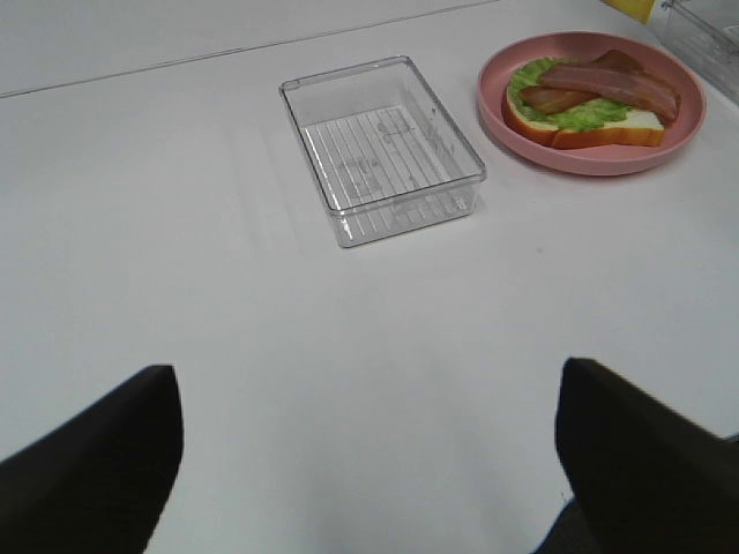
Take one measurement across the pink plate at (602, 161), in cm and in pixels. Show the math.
True size: about 20.4 cm
Edges: (478, 103), (704, 103)
Size in the image = 704 - 478 = 226 px
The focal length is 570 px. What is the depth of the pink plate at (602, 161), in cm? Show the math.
Distance from the camera = focal length * true size / size in the image = 570 * 20.4 / 226 = 51.5 cm
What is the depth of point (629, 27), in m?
0.679
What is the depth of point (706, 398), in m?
0.375
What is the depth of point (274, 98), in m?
0.616
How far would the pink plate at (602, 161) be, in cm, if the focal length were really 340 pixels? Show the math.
Distance from the camera = focal length * true size / size in the image = 340 * 20.4 / 226 = 30.7 cm
